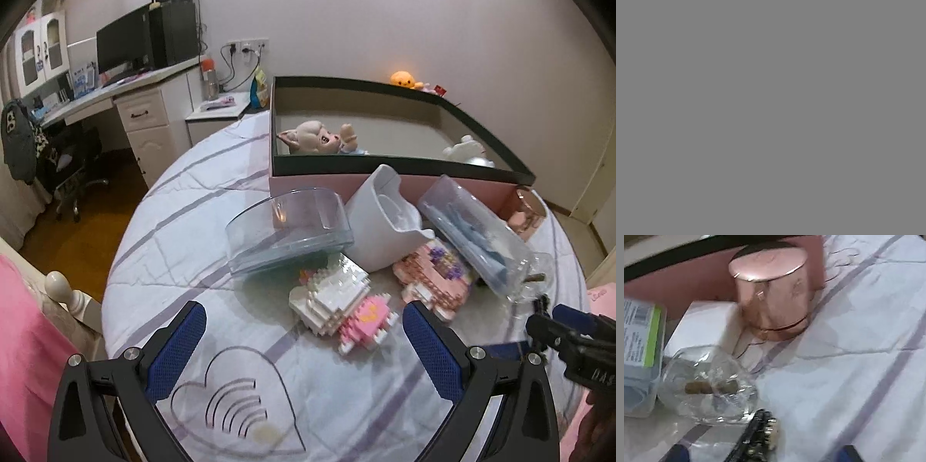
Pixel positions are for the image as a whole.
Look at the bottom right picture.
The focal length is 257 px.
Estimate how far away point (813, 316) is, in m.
0.169
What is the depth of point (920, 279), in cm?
17.3
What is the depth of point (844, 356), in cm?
14.8
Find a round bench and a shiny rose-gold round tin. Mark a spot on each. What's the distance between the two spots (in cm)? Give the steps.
Round bench: pixel (912, 357), depth ≈ 13.8 cm
Shiny rose-gold round tin: pixel (772, 294), depth ≈ 13.8 cm
Difference across the image ≈ 9.3 cm
Depth difference = 13.8 - 13.8 = 0.0 cm
Straight-line distance = √(difference across the image² + depth difference²) = √(9.3² + 0.0²) = 9.3 cm
